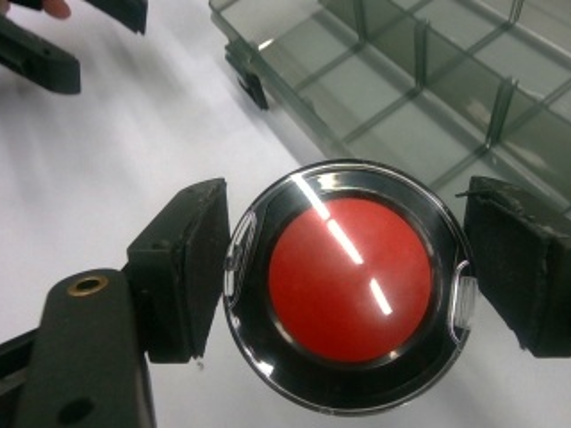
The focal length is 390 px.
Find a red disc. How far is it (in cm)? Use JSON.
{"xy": [348, 263], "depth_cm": 8.5}
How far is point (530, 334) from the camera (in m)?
0.074
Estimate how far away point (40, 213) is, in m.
0.228
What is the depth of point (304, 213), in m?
0.089
